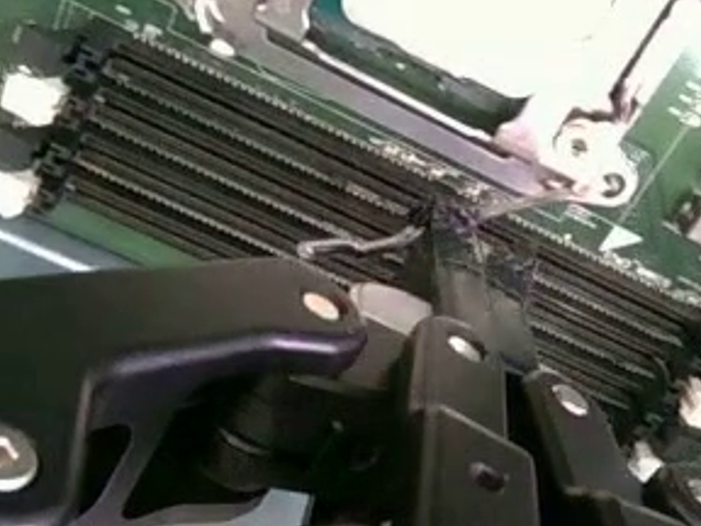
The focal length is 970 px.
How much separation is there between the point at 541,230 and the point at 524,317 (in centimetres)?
6.2

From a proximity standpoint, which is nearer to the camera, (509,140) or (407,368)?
(407,368)

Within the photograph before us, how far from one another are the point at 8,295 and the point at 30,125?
0.099 m

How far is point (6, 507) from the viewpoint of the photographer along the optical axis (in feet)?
0.223

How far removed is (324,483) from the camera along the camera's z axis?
111 millimetres

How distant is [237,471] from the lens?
0.108m

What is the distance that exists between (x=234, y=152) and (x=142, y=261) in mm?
36

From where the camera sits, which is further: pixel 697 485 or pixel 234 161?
pixel 234 161

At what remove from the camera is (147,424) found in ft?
0.312

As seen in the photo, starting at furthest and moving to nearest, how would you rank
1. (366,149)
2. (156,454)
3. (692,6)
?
(366,149) → (692,6) → (156,454)

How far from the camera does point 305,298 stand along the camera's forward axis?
11.3 cm

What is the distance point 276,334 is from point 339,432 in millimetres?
15

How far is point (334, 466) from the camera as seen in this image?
11.1 centimetres

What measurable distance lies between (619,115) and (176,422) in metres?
0.112

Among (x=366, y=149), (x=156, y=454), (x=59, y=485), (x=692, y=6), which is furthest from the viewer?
(x=366, y=149)

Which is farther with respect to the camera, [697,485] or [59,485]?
[697,485]

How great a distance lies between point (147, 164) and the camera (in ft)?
0.643

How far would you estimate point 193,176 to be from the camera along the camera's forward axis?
0.197 metres

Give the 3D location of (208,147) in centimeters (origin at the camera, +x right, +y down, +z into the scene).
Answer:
(-2.8, -2.2, 19.4)

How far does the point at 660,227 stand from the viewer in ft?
0.648

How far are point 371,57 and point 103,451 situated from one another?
0.355 ft

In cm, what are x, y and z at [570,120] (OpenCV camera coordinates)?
(4.1, -2.7, 18.3)

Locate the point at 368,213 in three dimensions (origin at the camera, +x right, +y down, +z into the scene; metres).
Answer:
(0.004, -0.010, 0.199)
